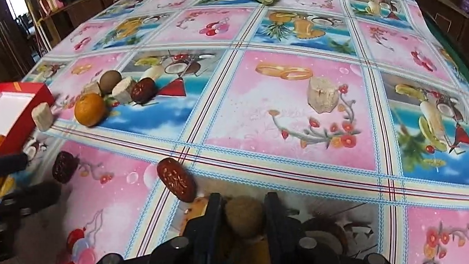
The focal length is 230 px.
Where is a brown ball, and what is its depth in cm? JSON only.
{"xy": [245, 217], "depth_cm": 10.8}
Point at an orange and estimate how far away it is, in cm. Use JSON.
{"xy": [91, 108], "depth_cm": 17.0}
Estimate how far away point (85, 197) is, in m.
0.137
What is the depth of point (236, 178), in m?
0.141
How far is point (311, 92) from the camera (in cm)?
16.6
